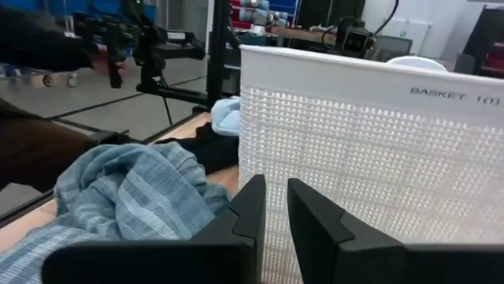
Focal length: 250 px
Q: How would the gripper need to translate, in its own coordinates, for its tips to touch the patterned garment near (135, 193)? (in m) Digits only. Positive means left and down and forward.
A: 0.106, 0.054, 0.081
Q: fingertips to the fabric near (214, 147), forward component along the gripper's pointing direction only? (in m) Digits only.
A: 0.337
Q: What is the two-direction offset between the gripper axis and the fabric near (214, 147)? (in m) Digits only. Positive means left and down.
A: 0.083, 0.114
